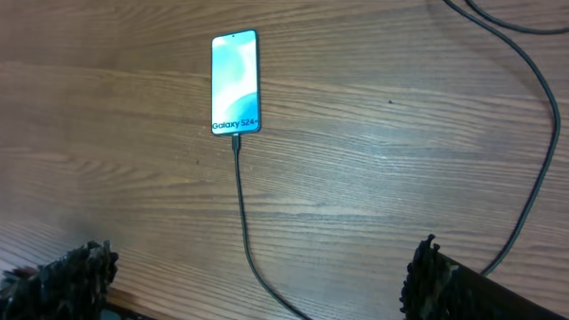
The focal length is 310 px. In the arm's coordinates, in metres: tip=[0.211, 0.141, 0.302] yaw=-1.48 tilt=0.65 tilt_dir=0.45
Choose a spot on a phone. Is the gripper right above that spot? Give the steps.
Phone: pixel (235, 54)
Going straight down, the gripper lands at: (328, 216)
Gap right in the picture ≈ -0.131 m
Gap up in the picture ≈ 0.237 m
Picture right, in the arm's axes = (cos(yaw), sin(yaw)) = (cos(-1.48), sin(-1.48)) = (0.091, -0.996)
Picture up, in the arm's axes = (-sin(yaw), cos(yaw)) = (0.996, 0.091)
Move = gap right × picture right + gap up × picture up = -0.131 × (0.091, -0.996) + 0.237 × (0.996, 0.091) = (0.224, 0.152) m
Target = tip + move = (0.211, 0.141) + (0.224, 0.152) = (0.435, 0.293) m
Length of the move = √(0.224² + 0.152²) = 0.271 m
Lined up (within 0.02 m)? 0.271 ≥ 0.02, so no
